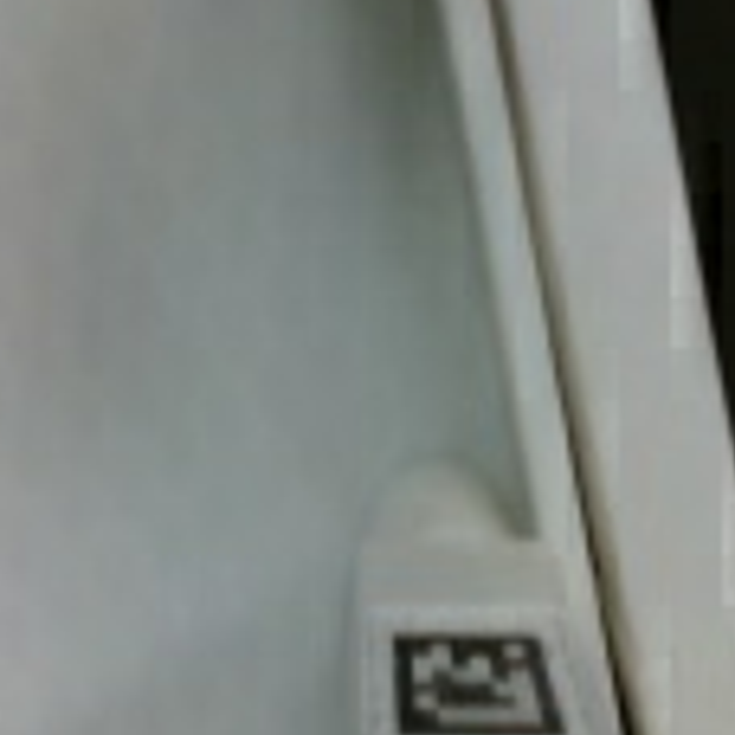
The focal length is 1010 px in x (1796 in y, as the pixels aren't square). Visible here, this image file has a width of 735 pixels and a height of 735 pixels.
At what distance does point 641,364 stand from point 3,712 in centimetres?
12.0

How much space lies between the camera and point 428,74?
7.03 inches

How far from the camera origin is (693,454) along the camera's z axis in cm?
16.1

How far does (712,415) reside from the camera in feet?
0.53

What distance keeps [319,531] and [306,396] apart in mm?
14

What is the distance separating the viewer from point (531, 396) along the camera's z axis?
159 mm

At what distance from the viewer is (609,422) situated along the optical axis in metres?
0.16

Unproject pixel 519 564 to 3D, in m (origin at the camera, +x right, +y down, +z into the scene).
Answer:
(0.023, 0.017, 0.154)

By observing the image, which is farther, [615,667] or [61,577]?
[61,577]

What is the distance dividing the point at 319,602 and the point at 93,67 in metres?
0.07

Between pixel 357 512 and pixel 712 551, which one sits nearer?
pixel 712 551

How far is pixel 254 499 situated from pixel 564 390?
5.9 cm

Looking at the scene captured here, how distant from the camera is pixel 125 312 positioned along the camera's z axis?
182 millimetres

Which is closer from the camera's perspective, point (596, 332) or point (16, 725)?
point (596, 332)

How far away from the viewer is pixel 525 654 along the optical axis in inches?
5.27

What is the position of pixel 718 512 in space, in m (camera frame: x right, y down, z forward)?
(0.056, 0.013, 0.162)

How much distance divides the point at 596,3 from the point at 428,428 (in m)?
0.06

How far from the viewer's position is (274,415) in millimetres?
185

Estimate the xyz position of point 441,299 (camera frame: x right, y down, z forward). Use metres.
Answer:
(0.013, -0.007, 0.183)

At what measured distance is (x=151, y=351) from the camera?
0.18 m

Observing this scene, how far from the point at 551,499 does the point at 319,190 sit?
52 mm
